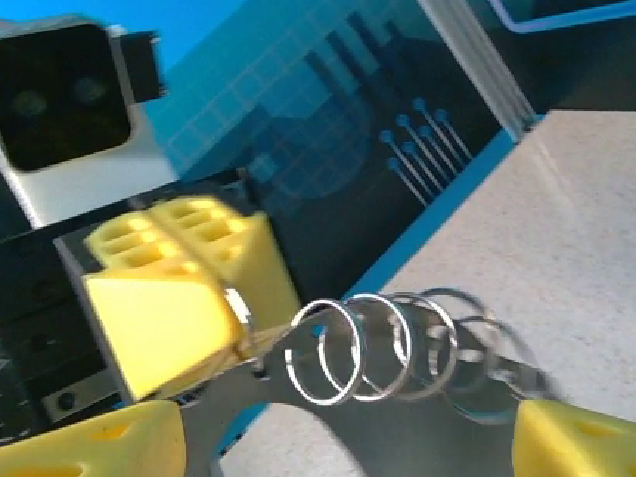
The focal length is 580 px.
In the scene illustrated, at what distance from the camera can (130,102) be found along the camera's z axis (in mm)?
195

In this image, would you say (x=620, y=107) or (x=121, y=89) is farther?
(x=620, y=107)

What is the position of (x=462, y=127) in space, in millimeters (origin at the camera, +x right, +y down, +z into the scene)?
(233, -178, 915)

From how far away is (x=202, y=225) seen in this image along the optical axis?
6.44 inches

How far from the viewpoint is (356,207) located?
879 mm

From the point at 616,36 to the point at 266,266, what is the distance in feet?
2.231

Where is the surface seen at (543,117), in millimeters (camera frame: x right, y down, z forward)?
(347, -186, 868)

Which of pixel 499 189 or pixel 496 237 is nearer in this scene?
pixel 496 237

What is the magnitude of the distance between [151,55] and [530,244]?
1.913 ft

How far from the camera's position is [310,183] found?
2.771 feet

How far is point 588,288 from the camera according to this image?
1.895 ft

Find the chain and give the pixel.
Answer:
(374, 349)

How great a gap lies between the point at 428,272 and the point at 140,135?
0.622 m

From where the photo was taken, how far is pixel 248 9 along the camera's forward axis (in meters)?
0.764

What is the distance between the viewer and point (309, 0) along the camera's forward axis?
788mm

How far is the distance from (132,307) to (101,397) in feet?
0.244

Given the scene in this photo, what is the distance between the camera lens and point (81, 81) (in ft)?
0.605

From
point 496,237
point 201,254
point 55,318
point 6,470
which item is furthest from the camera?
point 496,237
